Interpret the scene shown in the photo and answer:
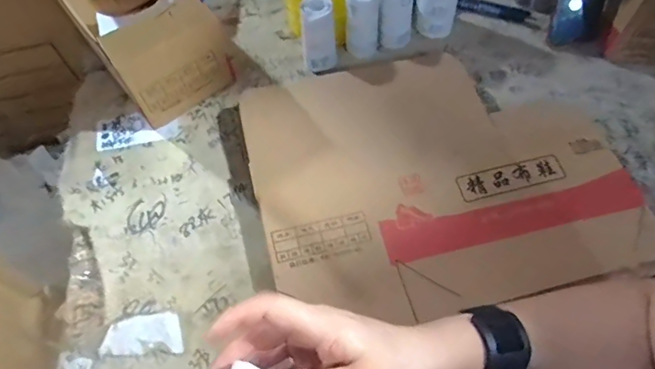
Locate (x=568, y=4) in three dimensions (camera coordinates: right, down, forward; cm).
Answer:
(36.2, -27.0, 68.2)

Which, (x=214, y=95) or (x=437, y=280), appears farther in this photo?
(x=214, y=95)

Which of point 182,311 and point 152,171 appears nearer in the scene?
point 182,311

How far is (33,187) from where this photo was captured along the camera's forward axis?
36.24 inches

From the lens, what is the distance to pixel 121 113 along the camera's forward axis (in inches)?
25.97

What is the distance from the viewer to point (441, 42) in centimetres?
71.5

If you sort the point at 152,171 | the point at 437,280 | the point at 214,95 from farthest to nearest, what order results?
the point at 214,95 → the point at 152,171 → the point at 437,280

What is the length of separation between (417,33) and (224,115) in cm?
32.1

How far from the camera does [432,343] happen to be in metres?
0.293

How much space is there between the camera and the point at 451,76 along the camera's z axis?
0.618 m

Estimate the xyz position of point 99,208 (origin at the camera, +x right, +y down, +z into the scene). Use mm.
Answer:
(-263, 28, 556)

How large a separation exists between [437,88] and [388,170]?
14.5 cm

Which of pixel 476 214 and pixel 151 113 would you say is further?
pixel 151 113

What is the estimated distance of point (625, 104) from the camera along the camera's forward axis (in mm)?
656

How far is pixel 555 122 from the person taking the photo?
595mm

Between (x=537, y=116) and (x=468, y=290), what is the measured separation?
0.901ft

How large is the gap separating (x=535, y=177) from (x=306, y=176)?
270 mm

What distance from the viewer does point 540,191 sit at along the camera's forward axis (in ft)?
1.757

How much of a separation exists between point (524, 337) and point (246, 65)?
0.523 meters

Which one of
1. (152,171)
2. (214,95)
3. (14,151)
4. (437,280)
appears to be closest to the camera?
(437,280)

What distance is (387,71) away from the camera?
615 mm

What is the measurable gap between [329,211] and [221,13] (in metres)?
0.412

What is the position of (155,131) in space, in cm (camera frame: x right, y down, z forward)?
(-22.1, -6.9, 61.4)
